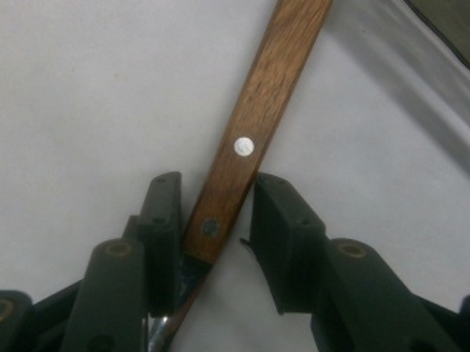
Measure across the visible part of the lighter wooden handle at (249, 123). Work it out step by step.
True span ≈ 1.4 cm
Opposite edges: (232, 116), (272, 133)
Span in pixels = √((272 - 232)² + (133 - 116)²) = 43 px
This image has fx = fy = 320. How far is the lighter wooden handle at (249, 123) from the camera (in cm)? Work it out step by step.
Distance = focal length × true span / span in pixels = 320 × 1.4 / 43 = 10.4 cm
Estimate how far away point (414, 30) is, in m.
0.107
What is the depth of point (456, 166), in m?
0.108
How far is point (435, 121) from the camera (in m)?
0.108
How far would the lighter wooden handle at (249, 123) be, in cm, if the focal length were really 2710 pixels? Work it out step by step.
Distance = focal length × true span / span in pixels = 2710 × 1.4 / 43 = 88.2 cm
